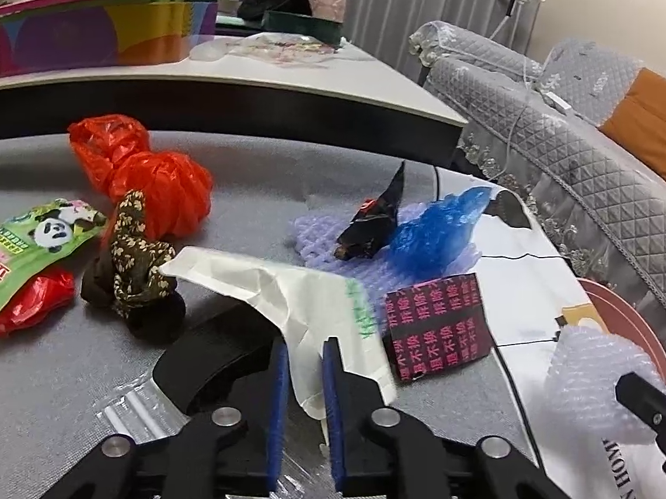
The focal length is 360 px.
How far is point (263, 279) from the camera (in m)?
0.15
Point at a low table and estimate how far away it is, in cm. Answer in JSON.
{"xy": [214, 83], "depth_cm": 27.6}
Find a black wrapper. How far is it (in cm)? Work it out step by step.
Pixel: (375, 222)
Edge pixels: (363, 204), (395, 229)
Size in the image = sqrt((395 - 363)^2 + (229 - 204)^2) = 41 px
Real size: about 2.7 cm
Depth = focal length * real size / size in the image = 360 * 2.7 / 41 = 23.7 cm
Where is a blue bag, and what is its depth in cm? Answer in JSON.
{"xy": [442, 228], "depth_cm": 20.9}
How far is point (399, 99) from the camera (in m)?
0.32
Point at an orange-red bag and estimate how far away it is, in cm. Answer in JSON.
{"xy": [144, 170], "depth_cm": 20.2}
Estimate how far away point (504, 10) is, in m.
1.58
